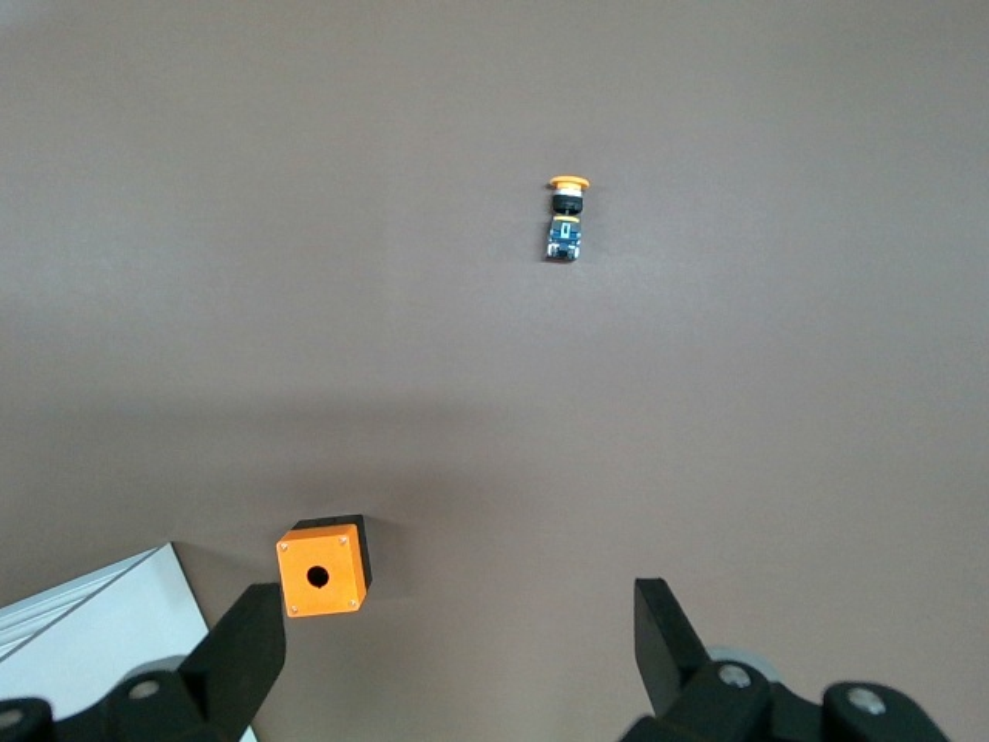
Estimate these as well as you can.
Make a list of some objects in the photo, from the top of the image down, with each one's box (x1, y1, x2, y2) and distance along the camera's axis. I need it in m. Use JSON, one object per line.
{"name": "small blue toy figure", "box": [547, 175, 590, 261], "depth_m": 0.580}
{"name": "orange and black cube", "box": [277, 515, 372, 618], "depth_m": 0.579}

